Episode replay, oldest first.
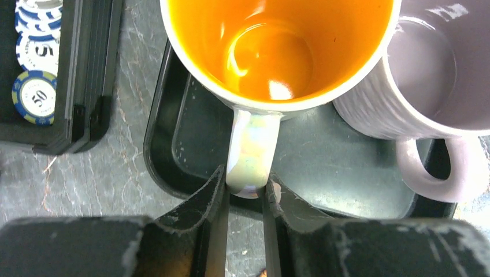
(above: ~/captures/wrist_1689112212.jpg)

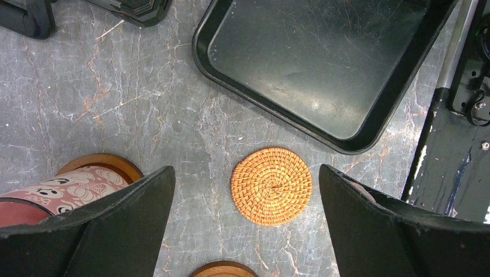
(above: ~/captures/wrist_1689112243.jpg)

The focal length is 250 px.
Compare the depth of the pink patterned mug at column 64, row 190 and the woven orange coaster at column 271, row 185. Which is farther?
woven orange coaster
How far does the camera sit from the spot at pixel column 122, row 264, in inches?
3.4
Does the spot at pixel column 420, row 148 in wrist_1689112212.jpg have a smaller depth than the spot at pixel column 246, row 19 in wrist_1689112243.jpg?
Yes.
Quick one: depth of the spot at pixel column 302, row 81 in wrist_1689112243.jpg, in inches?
11.9
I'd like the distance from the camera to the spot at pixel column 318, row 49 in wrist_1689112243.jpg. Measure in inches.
11.8
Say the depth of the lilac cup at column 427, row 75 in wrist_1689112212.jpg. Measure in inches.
7.8
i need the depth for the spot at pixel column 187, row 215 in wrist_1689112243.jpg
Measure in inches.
12.0
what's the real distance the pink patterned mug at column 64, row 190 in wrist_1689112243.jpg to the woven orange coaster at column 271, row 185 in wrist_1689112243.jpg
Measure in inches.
8.0
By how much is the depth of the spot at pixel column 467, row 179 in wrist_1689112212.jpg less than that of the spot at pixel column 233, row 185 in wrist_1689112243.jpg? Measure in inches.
6.7
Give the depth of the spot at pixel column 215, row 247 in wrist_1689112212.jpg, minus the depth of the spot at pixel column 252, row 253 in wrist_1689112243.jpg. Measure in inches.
-8.9
